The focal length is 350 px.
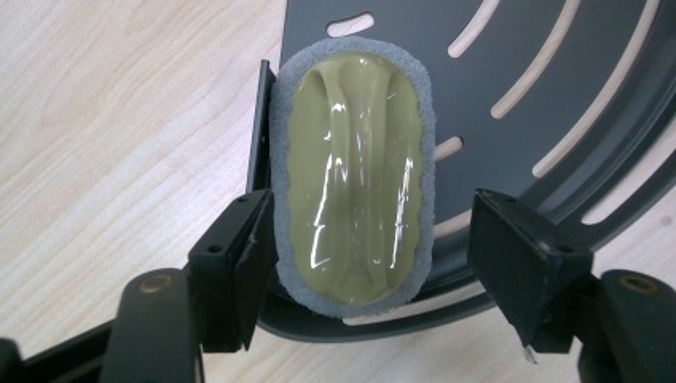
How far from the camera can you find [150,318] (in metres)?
0.058

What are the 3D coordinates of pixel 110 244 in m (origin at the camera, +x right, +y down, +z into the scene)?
(-0.128, 0.030, 0.194)

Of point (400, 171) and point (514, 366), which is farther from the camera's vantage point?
point (514, 366)

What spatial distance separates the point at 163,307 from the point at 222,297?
0.012 metres

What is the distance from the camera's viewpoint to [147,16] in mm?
181

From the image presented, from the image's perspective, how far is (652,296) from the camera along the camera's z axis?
61 millimetres

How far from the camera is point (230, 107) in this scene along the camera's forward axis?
0.186 metres

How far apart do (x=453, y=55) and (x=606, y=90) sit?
0.282 feet

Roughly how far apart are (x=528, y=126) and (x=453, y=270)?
8.9cm

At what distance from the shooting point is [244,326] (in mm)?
75

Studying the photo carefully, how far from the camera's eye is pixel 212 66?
7.23 inches

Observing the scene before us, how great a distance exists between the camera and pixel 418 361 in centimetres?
20.3

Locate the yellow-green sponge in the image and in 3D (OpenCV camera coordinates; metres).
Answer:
[351, 184], at (0.006, -0.003, 0.150)

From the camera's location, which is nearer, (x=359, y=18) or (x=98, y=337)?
(x=98, y=337)

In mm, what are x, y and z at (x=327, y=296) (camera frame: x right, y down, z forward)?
(-5, 48, 161)

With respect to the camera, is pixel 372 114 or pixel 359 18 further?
pixel 359 18

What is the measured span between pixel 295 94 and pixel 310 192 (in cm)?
4.4

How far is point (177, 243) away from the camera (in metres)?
0.194
